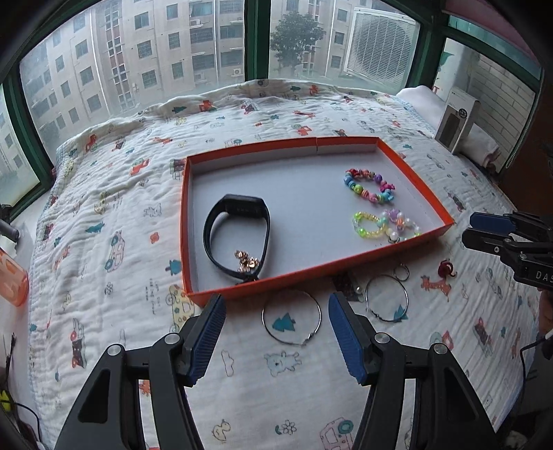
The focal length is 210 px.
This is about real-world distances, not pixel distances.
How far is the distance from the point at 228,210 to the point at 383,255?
0.165m

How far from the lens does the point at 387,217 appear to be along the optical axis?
8.46 inches

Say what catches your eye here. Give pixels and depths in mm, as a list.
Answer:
- shallow orange tray (416, 178): 242 mm
- printed quilt (114, 222): 217 mm
- small rose-gold trinket (246, 261): 193 mm
- smooth black wristband (238, 239): 209 mm

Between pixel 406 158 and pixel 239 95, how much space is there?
37.2 cm

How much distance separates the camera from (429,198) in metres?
0.228

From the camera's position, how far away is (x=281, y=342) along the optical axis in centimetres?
15.6

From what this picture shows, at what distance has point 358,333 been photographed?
7.8 centimetres

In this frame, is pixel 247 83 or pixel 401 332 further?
pixel 247 83

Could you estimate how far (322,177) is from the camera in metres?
0.267

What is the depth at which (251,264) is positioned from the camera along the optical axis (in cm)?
19.2

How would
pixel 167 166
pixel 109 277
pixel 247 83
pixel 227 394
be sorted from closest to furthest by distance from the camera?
pixel 227 394
pixel 109 277
pixel 167 166
pixel 247 83

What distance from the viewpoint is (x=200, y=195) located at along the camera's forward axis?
0.242 metres

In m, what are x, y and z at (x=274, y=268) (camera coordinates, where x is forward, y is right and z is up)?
(0.192, -0.002, -0.025)

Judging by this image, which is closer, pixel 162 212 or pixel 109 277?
pixel 109 277

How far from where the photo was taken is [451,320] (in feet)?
0.523

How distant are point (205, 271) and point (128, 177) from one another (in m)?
0.217

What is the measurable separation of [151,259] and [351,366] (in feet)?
0.664

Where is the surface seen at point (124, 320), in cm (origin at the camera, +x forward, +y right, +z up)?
(15.3, -14.5, -7.6)
